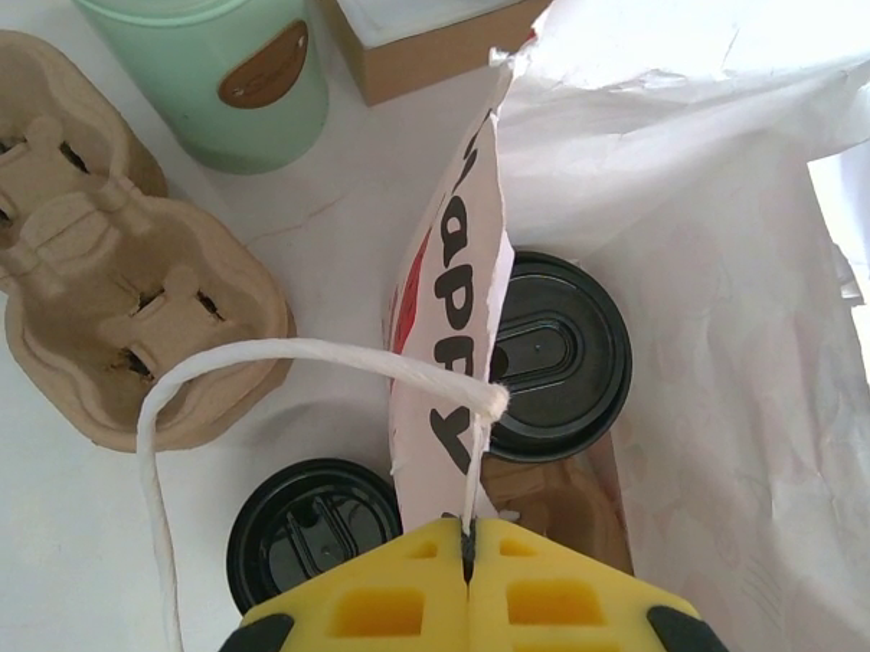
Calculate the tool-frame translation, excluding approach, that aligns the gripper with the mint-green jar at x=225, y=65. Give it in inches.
4.5 in left, 2.9 in up
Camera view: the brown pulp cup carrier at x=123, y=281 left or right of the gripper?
Left
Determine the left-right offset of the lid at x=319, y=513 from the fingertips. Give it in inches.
3.0 in left
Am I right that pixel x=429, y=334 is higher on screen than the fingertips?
Yes
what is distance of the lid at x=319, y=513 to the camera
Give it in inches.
11.5 in
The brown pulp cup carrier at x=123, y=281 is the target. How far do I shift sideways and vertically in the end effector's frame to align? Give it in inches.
6.6 in left, 0.8 in down
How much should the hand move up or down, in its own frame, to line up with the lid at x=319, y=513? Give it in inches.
5.4 in down
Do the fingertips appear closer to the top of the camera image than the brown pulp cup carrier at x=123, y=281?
No
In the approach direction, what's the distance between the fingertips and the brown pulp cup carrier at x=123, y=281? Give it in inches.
7.4 in
